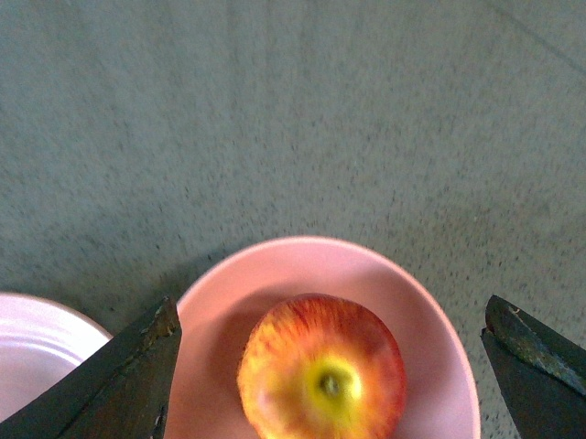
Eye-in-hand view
In the camera picture, the jaws need to travel toward the bowl at <224, 304> by going down.
Along the gripper's pointing direction, the bowl at <224, 304> lies ahead of the fingertips by 2.0 inches.
The plate at <48, 338> is positioned to the gripper's left.
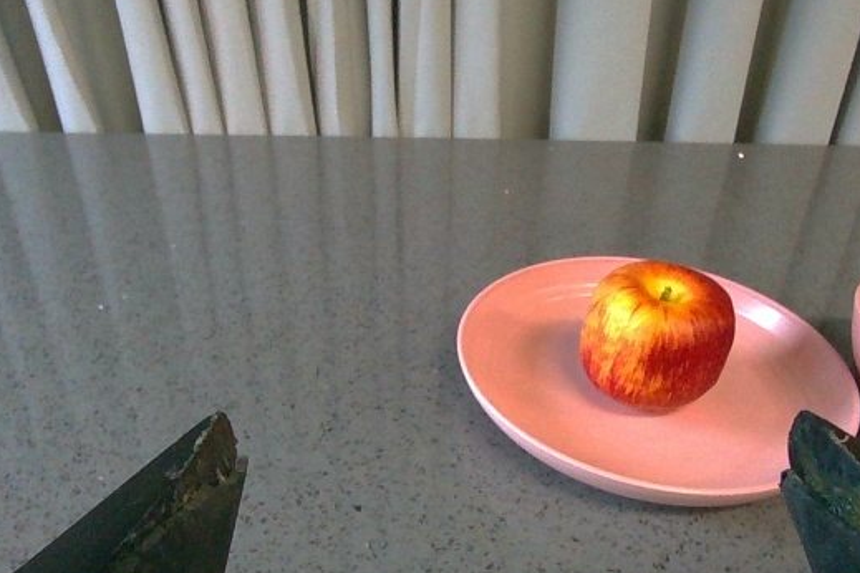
In the camera picture, the jaws need to travel toward the plate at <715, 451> by going down.
Along the gripper's pointing direction, the plate lies ahead of the fingertips by 5.9 inches.
The apple is positioned to the gripper's right.
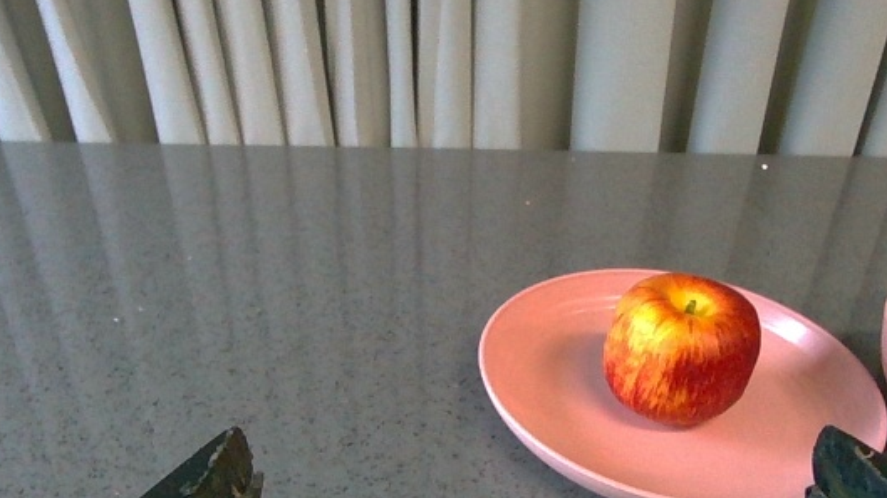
In the camera picture, the jaws need to travel toward the plate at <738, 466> by going down.
Along the gripper's pointing direction, the plate lies ahead of the fingertips by 5.9 inches.
The plate is positioned to the gripper's right.
